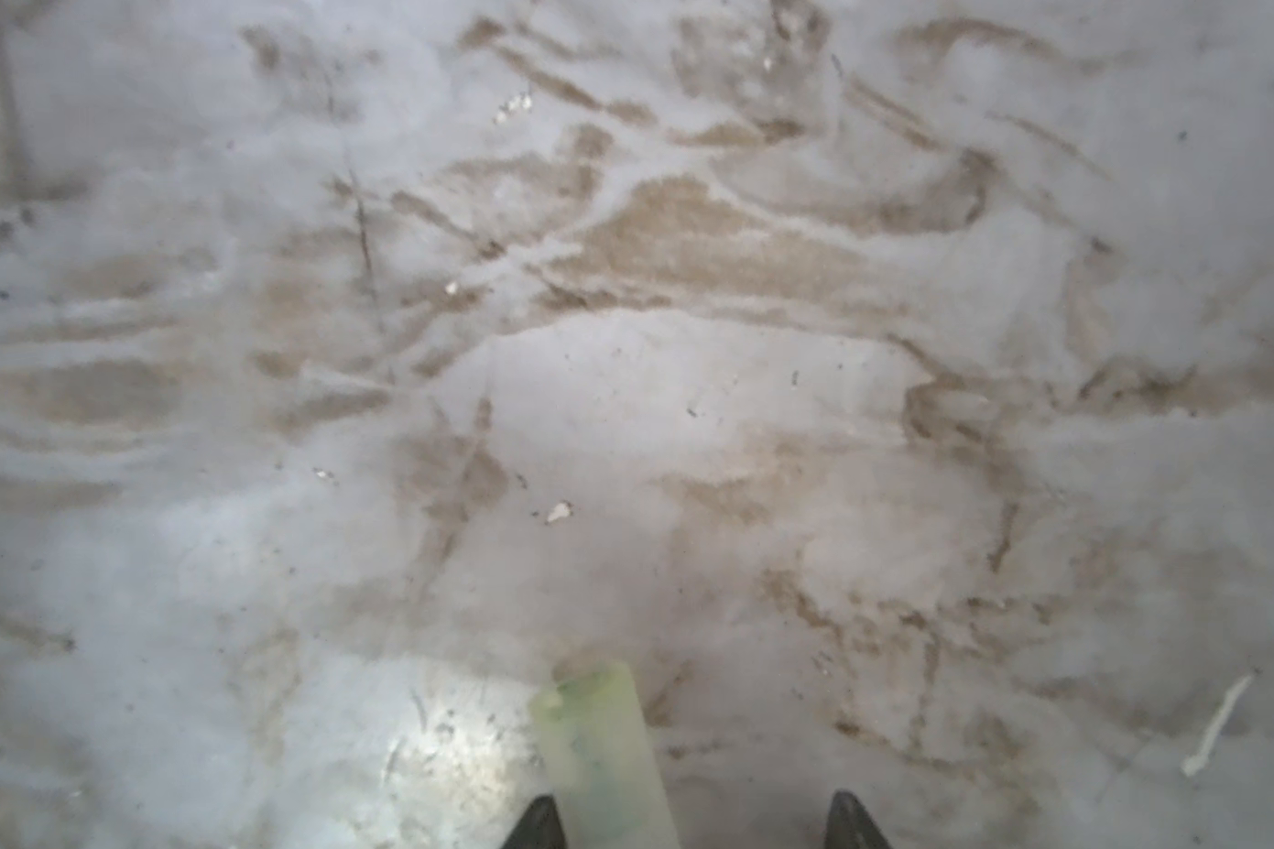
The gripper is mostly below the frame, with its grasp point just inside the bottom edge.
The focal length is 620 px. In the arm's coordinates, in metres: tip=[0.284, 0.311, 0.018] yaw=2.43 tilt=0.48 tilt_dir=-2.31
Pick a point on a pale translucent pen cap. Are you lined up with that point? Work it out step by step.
Pale translucent pen cap: at (616, 817)
Where the gripper would land: (701, 821)
Error right in the picture ≈ -0.013 m
Error up in the picture ≈ 0.002 m
Picture right, in the arm's axes = (cos(yaw), sin(yaw)) = (cos(2.43), sin(2.43)) = (-0.757, 0.653)
Picture up, in the arm's axes = (-sin(yaw), cos(yaw)) = (-0.653, -0.757)
Move = error right × picture right + error up × picture up = -0.013 × (-0.757, 0.653) + 0.002 × (-0.653, -0.757) = (0.009, -0.010) m
Target = tip + move = (0.284, 0.311) + (0.009, -0.010) = (0.293, 0.301) m
Distance to move = √(0.009² + (-0.010)²) = 0.013 m
Lined up (within 0.02 m)? 0.013 < 0.02, so yes
